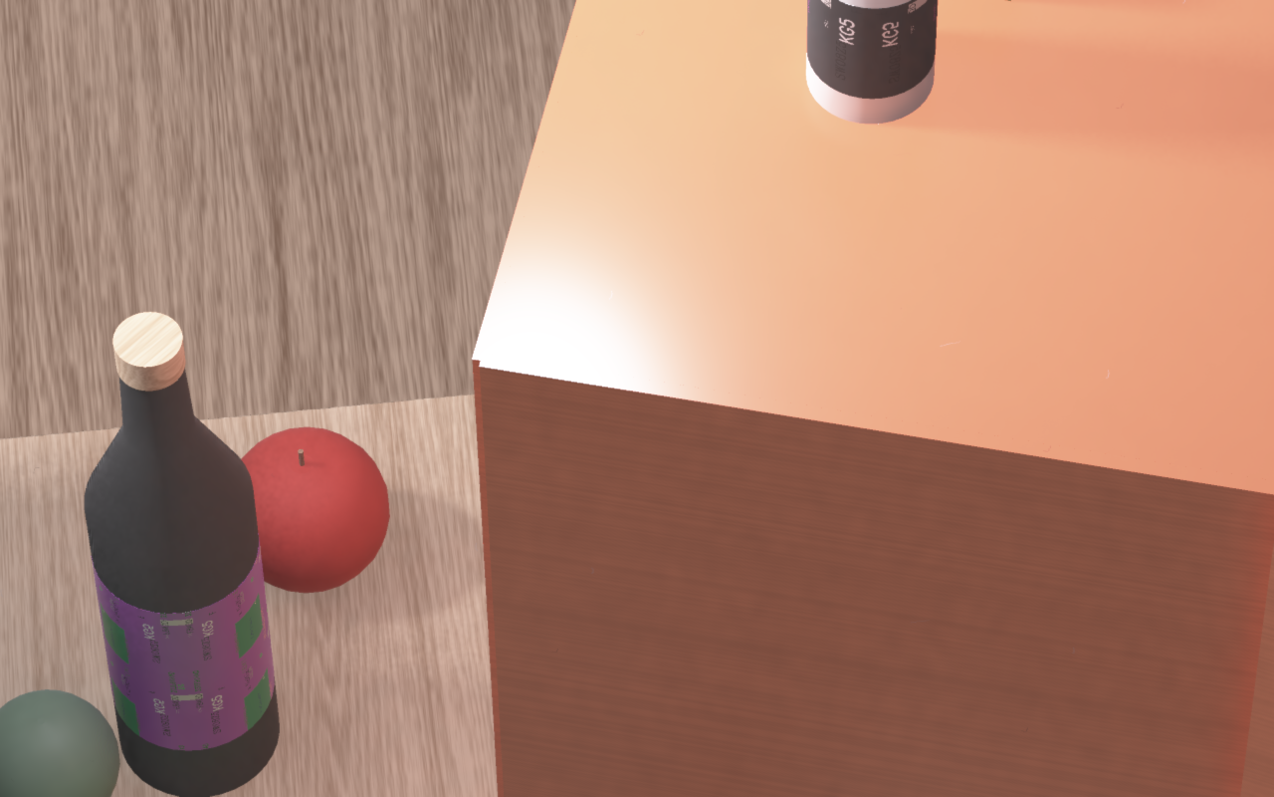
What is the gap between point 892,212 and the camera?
213.4cm

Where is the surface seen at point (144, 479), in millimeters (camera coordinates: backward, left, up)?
(-2472, 216, -36)

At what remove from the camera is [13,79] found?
13.083 ft

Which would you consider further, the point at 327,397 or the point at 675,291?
the point at 327,397

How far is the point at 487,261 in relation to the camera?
388.2 centimetres

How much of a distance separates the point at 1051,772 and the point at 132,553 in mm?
478

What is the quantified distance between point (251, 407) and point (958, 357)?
1.758 meters

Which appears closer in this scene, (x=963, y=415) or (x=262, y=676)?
(x=963, y=415)

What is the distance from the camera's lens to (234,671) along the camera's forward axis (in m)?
2.573

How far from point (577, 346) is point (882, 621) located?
0.171 m

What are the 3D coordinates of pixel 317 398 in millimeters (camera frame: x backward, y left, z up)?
(-3812, 217, 0)

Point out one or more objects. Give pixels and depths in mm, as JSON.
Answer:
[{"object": "bottle", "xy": [179, 581], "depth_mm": 2503}]

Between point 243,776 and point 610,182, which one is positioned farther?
point 243,776

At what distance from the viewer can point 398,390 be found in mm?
3815

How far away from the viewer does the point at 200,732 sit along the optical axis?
2.598 m

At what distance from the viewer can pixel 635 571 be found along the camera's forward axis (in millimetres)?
2175

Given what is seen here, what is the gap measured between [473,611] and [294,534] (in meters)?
0.102

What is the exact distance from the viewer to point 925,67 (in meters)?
2.150
